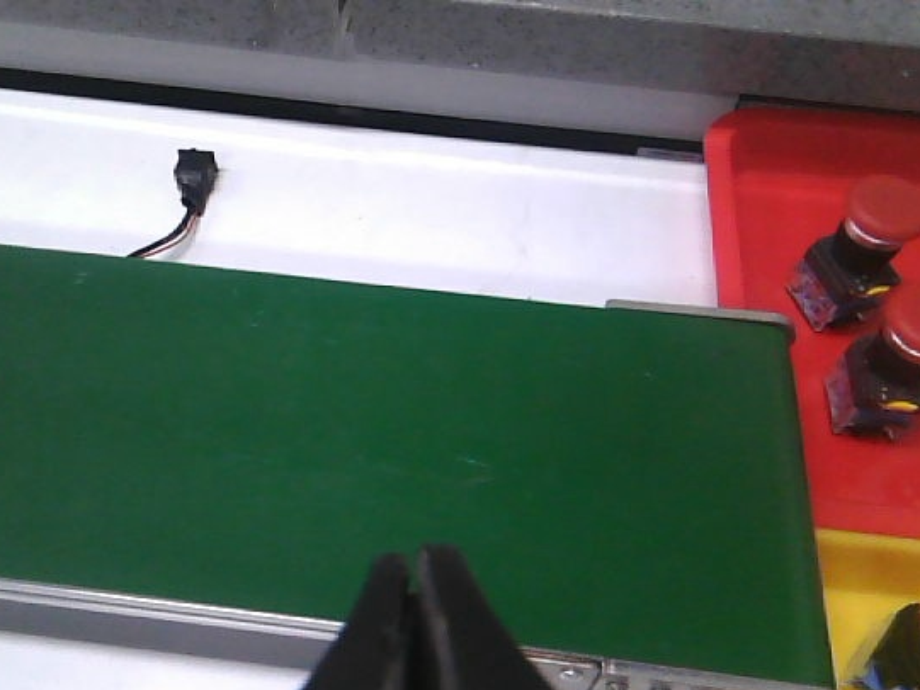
Relative to where the hand is now, is the red tray near column 757, row 221 left or right? right
Relative to where the hand is now, is the green belt near column 329, row 442 left or right? left
Relative to where the hand is now, is the yellow tray near column 856, row 587 left or right? right
